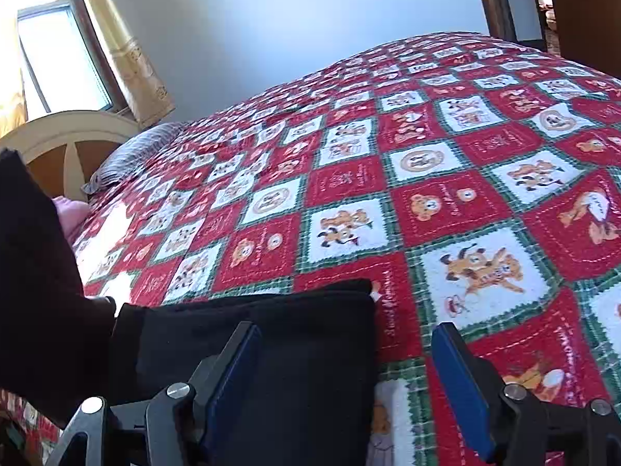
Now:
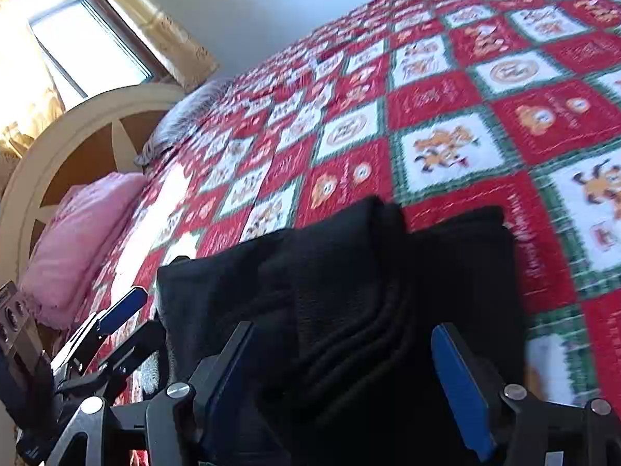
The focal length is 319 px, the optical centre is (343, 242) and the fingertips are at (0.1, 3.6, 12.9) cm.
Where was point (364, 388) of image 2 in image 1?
[252, 409]
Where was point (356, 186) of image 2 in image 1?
[268, 252]
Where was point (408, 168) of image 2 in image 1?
[311, 242]
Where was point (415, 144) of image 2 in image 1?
[321, 222]
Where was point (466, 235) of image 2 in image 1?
[338, 300]
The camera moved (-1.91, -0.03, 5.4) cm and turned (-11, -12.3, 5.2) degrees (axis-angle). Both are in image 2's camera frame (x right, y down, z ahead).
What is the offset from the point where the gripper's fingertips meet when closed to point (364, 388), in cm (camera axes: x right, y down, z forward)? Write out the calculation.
Same point in image 1: (252, 409)
Lens distortion: too large to triangulate
Depth ≈ 12.0 cm
Right of the camera ≈ 0.8 cm
Down from the camera ≈ 5.9 cm
Offset = (right, down, depth) - fingertips = (0.8, 5.9, 12.0) - (0.1, 3.6, 12.9) = (0.7, 2.3, -0.9) cm
Between the fingers? no
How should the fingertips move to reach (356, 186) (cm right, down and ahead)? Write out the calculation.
Same point in image 1: (268, 252)
Lens distortion: too large to triangulate
Depth ≈ 26.0 cm
Right of the camera = (x - centre x) · depth / focal length = (356 - 343) · 26.0 / 319 = 1.1 cm
Down from the camera = (y - centre y) · depth / focal length = (186 - 242) · 26.0 / 319 = -4.6 cm
Offset = (right, down, depth) - fingertips = (1.1, -4.6, 26.0) - (0.1, 3.6, 12.9) = (1.0, -8.2, 13.1) cm
Between the fingers? no
